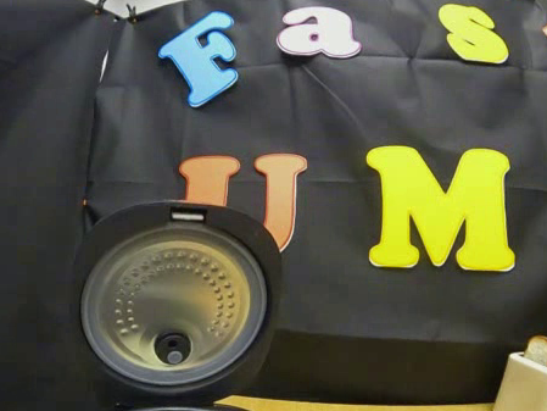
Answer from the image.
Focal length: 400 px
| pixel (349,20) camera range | 0.926 metres. |
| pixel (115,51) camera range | 1.114 metres. |
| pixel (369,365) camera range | 0.759 metres. |
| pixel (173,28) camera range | 1.095 metres. |
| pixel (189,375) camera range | 0.369 metres. |
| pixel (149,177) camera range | 0.962 metres. |
